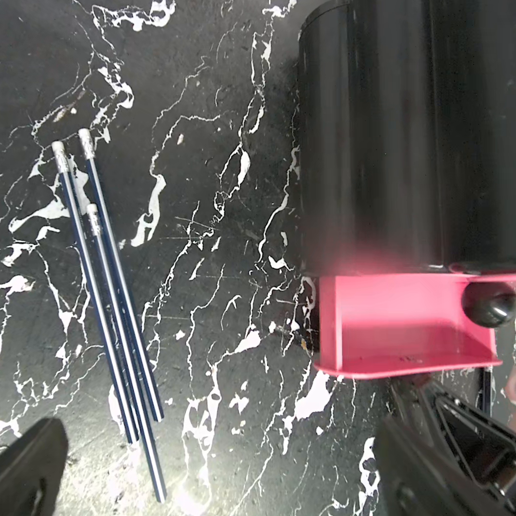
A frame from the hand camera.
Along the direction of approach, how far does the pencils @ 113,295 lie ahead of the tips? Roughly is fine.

11 cm.

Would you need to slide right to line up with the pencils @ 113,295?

No.

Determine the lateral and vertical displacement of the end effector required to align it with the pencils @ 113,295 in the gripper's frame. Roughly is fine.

Left 7 cm and down 3 cm.

